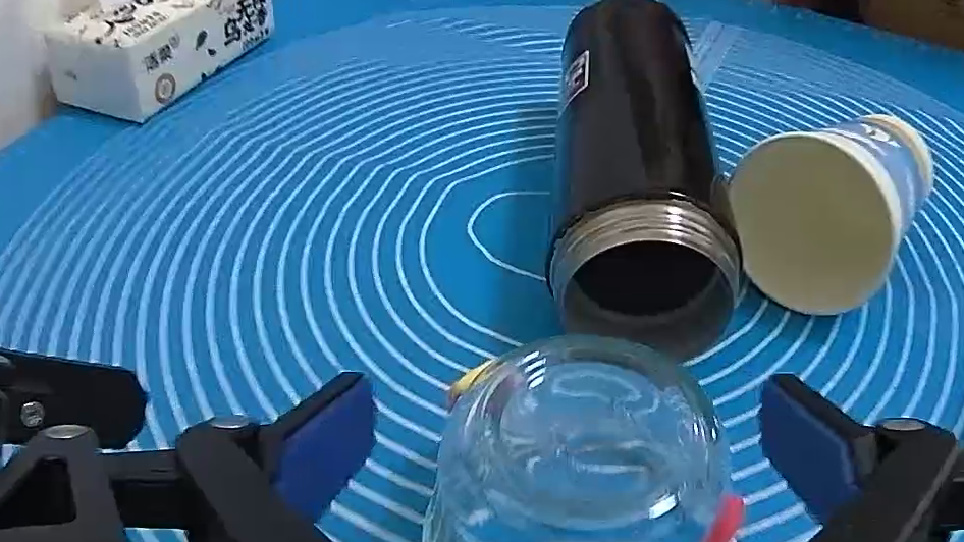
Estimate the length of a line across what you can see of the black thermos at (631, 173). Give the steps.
True size ≈ 5.9 cm
Edges: (556, 168), (722, 181)
Size in the image = sqrt((722 - 556)^2 + (181 - 168)^2) = 167 px
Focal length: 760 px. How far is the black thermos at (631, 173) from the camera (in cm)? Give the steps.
Depth = focal length * true size / size in the image = 760 * 5.9 / 167 = 26.9 cm
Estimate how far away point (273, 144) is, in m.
0.368
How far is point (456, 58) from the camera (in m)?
0.460
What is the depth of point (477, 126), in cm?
39.3
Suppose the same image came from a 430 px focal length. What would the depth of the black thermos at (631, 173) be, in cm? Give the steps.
Depth = focal length * true size / size in the image = 430 * 5.9 / 167 = 15.2 cm
